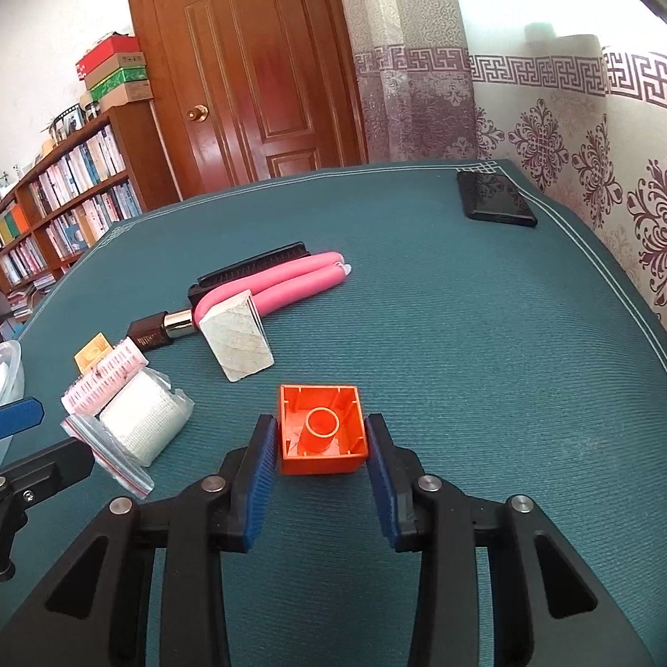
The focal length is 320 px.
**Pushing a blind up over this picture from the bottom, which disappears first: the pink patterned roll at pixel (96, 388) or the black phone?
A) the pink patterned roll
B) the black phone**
A) the pink patterned roll

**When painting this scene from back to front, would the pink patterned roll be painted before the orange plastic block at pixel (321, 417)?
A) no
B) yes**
B) yes

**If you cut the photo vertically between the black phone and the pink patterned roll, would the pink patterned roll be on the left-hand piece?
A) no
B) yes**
B) yes

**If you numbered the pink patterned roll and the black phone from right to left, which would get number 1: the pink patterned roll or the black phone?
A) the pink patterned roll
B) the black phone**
B) the black phone

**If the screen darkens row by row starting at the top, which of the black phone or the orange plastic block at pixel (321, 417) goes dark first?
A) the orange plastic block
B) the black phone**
B) the black phone

